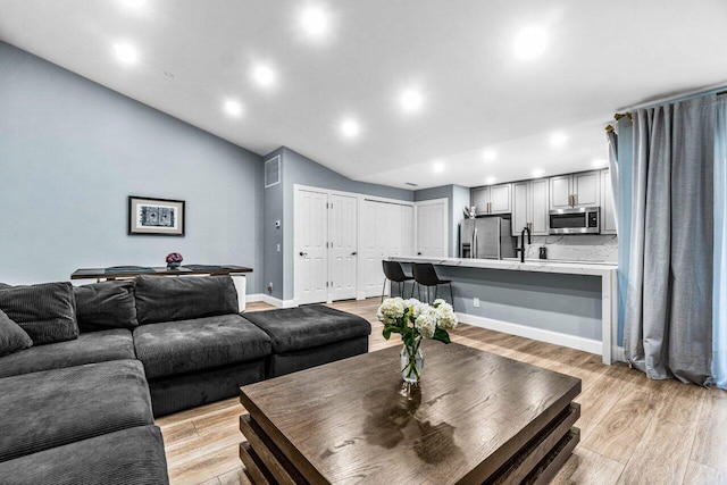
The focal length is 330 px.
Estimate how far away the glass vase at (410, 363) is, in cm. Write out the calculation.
Opposite edges: (416, 343), (416, 384)
Physical size ≈ 19.0 cm
Size in pixels = 384 - 343 = 41 px
Depth = focal length × physical size / size in pixels = 330 × 19.0 / 41 = 152.9 cm
